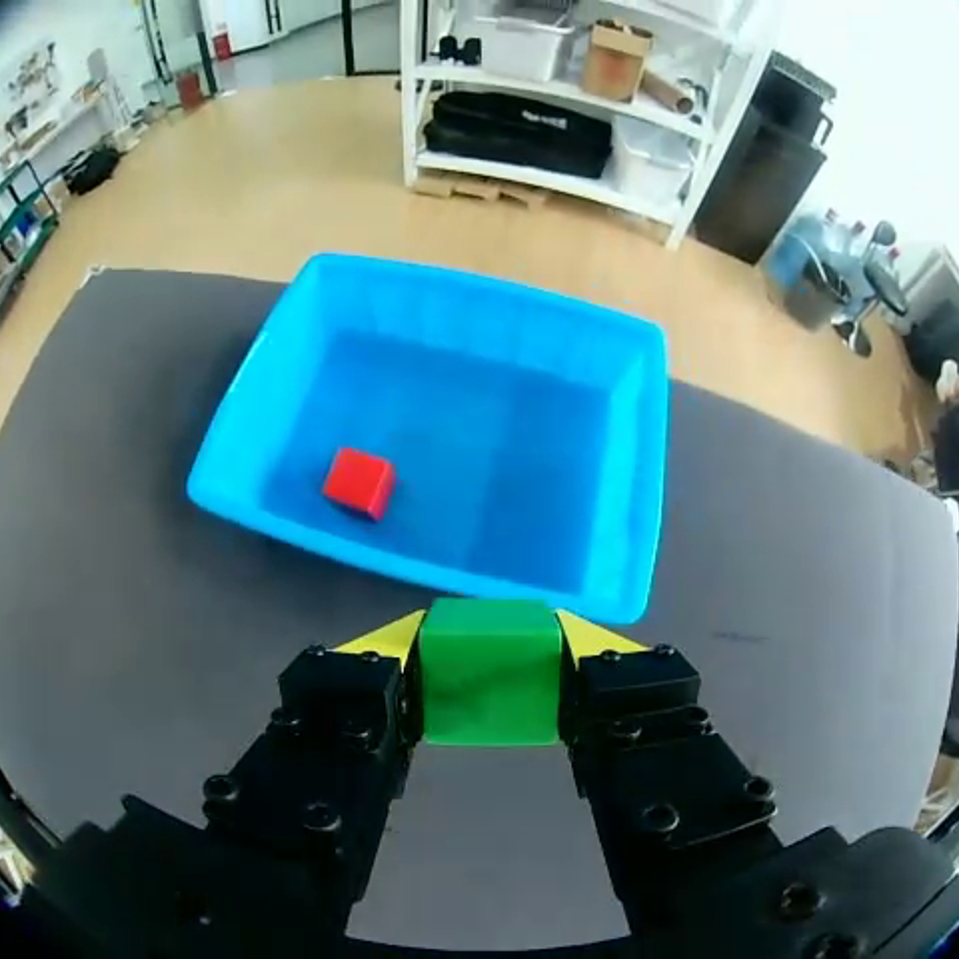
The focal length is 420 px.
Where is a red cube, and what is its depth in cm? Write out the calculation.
Pixel: (360, 478)
Edges: (350, 506), (371, 456)
Size in pixels = sqrt((371 - 350)^2 + (506 - 456)^2) = 54 px
Physical size: about 2.9 cm
Depth = focal length * physical size / size in pixels = 420 * 2.9 / 54 = 22.6 cm
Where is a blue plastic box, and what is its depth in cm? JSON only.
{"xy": [512, 400], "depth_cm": 28.2}
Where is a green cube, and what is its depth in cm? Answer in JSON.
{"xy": [490, 650], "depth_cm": 9.1}
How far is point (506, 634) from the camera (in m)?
0.092
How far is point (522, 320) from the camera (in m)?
0.247
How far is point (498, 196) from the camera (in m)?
1.436
